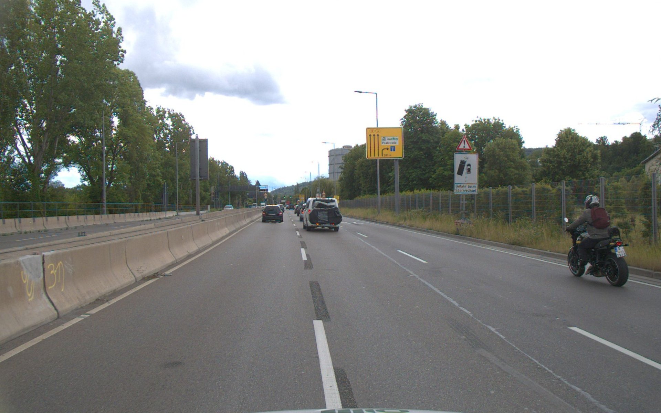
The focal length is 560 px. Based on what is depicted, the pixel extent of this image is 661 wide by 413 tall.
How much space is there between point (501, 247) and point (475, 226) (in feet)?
17.4

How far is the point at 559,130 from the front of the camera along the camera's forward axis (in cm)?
7057

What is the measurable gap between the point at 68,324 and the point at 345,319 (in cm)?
354

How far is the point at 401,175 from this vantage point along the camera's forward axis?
73.6 m

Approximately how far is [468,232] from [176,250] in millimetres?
14370

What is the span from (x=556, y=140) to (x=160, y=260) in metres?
65.1

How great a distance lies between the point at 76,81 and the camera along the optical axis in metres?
41.4

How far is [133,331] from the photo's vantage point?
22.3 feet

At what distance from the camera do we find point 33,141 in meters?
43.7

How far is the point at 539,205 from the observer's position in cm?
2384

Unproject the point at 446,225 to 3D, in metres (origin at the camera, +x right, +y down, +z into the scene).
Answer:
(6.12, 1.17, 30.91)

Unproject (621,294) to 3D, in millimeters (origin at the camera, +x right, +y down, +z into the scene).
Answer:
(4910, 1493, 9545)

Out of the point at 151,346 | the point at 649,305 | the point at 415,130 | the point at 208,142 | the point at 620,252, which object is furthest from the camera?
the point at 415,130

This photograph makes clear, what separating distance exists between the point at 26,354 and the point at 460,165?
27221 mm

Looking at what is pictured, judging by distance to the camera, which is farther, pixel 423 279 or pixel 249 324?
pixel 423 279

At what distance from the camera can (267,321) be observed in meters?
7.35

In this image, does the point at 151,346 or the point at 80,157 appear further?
the point at 80,157

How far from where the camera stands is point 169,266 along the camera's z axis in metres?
13.4

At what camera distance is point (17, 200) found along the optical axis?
52.7m

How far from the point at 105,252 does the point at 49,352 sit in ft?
13.1

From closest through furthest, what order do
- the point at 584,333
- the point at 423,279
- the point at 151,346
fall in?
the point at 151,346
the point at 584,333
the point at 423,279

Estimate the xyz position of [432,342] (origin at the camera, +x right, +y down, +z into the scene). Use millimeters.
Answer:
(1098, 1507, 6308)

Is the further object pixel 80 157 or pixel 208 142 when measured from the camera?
pixel 80 157
